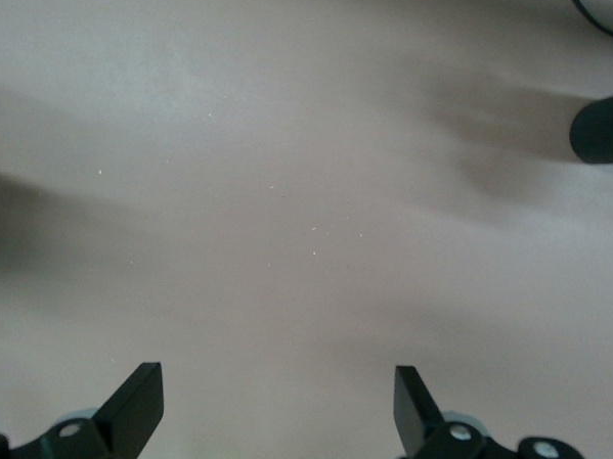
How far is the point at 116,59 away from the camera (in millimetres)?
584

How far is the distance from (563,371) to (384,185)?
426mm

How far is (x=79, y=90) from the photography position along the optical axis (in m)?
0.591

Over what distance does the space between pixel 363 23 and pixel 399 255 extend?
0.347m

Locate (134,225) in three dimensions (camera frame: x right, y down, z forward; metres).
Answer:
(-0.268, -0.006, 0.617)

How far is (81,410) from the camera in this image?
66.2 centimetres

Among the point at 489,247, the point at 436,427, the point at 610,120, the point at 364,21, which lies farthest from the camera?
the point at 489,247

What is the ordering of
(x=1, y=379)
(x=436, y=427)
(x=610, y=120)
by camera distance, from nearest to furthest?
1. (x=436, y=427)
2. (x=610, y=120)
3. (x=1, y=379)

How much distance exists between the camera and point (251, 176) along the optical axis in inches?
23.75

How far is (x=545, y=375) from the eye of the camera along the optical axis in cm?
63.8

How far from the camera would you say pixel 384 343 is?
2.086 feet

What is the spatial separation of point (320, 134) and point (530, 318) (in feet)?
1.449

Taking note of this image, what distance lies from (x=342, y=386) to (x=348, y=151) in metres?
0.380

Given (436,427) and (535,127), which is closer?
(436,427)

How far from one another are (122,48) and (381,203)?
1.471 feet

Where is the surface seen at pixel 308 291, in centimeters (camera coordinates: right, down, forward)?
(0.3, 9.9, 62.6)

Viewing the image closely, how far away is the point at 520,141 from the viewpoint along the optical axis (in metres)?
0.588

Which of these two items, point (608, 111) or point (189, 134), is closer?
point (608, 111)

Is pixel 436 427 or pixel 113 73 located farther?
pixel 113 73

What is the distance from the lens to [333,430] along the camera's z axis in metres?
0.659

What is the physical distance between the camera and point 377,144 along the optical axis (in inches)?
23.35

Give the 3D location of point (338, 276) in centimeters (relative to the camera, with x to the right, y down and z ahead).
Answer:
(5.0, 7.4, 62.2)

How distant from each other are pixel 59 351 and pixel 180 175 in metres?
0.358
